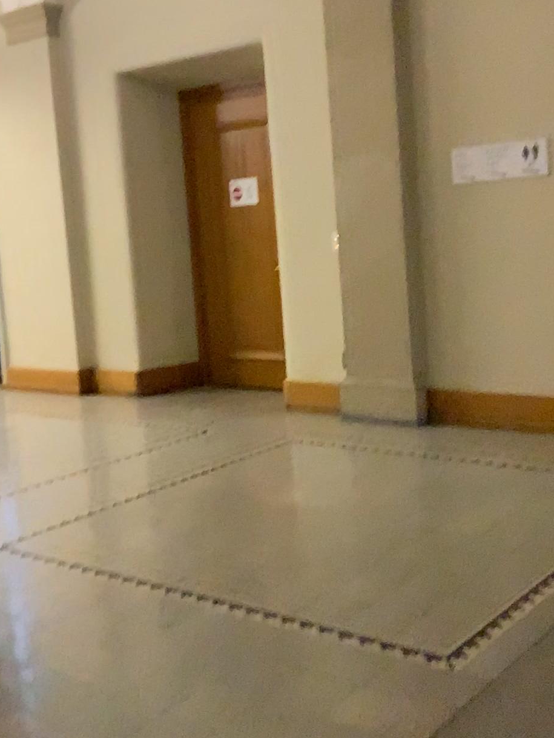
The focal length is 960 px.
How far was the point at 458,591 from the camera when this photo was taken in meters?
3.50

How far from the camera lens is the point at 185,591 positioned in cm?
364

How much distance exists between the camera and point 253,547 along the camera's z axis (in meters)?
4.07

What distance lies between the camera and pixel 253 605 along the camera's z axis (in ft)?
11.4

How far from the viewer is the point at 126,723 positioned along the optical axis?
2748 millimetres

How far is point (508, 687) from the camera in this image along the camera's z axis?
275 cm

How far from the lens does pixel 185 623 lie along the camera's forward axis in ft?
11.1

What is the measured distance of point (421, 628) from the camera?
10.6 ft

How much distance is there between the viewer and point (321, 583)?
3.65 m
